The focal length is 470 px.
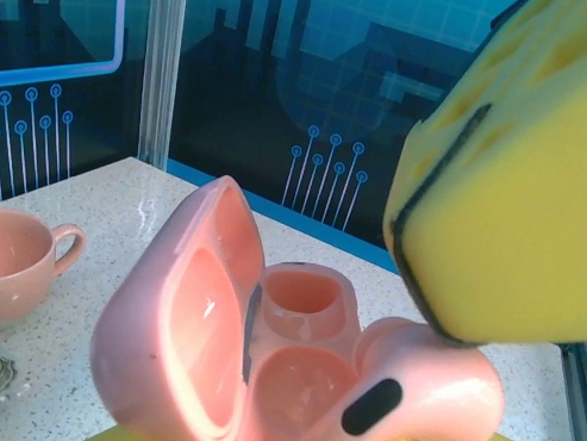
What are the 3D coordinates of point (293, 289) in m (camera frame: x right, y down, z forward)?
(0.000, 0.014, 0.095)

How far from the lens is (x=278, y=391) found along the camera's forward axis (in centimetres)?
7.6

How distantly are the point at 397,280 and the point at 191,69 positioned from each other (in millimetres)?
459

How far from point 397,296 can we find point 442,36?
0.334 metres

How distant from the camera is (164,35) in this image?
2.359ft

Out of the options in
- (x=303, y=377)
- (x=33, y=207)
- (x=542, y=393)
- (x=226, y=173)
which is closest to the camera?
(x=303, y=377)

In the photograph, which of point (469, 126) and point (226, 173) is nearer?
point (469, 126)

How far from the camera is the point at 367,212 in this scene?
2.342 ft

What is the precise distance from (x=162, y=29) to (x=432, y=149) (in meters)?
0.742

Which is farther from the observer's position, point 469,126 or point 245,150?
point 245,150

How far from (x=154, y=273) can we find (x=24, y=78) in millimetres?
608

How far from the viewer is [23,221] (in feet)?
1.415

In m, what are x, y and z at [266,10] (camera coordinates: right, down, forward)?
(-0.039, -0.298, 0.669)

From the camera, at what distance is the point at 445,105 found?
77mm

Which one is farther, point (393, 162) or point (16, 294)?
point (393, 162)

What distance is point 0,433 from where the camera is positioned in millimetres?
326

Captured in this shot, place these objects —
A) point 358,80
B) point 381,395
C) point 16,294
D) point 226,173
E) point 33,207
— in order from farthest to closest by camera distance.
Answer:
point 226,173 → point 358,80 → point 33,207 → point 16,294 → point 381,395

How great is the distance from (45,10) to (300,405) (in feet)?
2.055

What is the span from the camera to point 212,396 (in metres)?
0.063

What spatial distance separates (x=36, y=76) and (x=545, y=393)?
0.705m

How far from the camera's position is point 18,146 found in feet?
1.915

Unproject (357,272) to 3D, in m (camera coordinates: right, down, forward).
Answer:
(0.088, 0.071, 0.631)

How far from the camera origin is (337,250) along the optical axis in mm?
667
